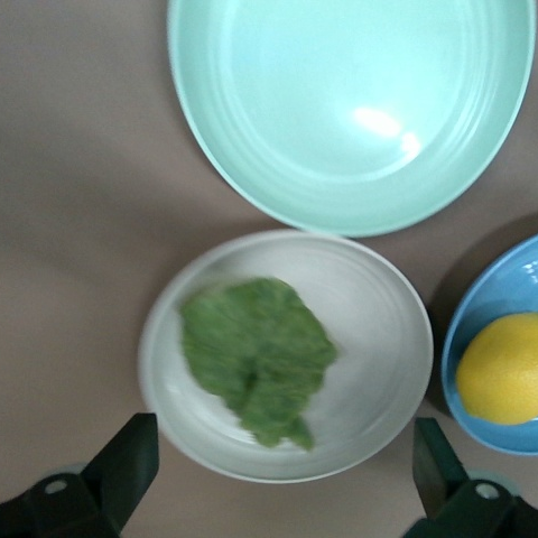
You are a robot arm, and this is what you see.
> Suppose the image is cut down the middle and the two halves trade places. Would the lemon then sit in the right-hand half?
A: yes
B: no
B
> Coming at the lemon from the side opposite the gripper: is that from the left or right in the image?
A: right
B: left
A
